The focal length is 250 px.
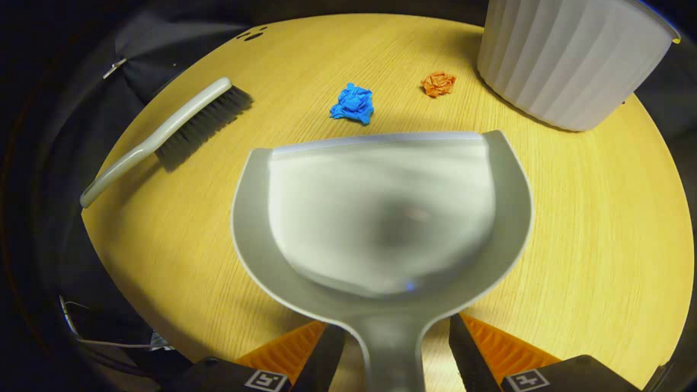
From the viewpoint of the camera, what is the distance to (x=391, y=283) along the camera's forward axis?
0.153 m

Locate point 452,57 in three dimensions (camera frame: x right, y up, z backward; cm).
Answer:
(13.7, 23.7, -28.0)

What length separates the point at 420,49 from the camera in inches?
11.67

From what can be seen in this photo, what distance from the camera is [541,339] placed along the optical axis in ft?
0.379

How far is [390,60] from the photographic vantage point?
0.943 feet

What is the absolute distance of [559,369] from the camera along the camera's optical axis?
0.041m

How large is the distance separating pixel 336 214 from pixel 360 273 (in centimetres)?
5.2

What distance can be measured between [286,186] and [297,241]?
0.051 m

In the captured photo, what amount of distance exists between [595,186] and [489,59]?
0.670 feet

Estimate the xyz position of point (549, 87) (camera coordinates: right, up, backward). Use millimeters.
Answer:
(187, 131, -156)

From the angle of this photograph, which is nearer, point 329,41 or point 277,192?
point 277,192

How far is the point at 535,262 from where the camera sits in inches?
5.78

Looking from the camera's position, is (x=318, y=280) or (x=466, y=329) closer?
(x=466, y=329)

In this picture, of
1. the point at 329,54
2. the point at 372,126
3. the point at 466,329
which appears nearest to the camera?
the point at 466,329

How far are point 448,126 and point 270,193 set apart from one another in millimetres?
182

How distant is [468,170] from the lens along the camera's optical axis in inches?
6.54

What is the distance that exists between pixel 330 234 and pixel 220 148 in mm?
193

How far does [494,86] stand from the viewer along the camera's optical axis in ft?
0.731

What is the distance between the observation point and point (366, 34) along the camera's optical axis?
340 mm

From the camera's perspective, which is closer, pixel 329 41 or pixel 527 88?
pixel 527 88

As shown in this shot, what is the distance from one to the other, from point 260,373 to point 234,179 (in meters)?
0.208

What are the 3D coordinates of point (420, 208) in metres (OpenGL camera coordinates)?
(0.051, -0.010, -0.168)

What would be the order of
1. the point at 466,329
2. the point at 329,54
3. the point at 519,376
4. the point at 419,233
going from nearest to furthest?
the point at 519,376
the point at 466,329
the point at 419,233
the point at 329,54
